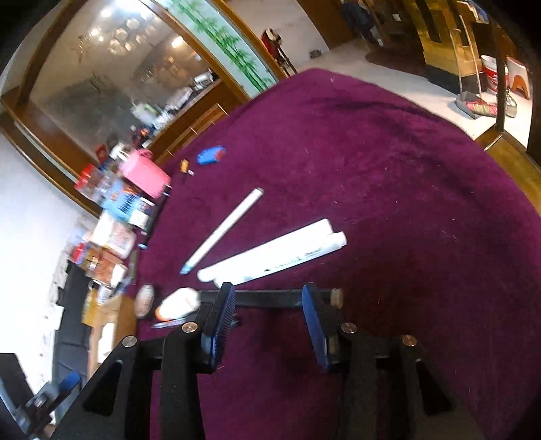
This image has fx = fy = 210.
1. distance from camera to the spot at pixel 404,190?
144 millimetres.
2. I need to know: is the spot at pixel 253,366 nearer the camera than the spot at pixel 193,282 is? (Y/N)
Y.
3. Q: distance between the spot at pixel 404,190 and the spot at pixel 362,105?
163 millimetres.
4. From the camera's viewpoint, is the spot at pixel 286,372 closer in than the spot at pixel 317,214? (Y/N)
Y.
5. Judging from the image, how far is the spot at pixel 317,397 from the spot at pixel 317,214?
152 millimetres.
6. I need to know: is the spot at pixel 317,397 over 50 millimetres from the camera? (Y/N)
Y.
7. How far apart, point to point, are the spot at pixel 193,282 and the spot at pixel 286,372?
158 millimetres.
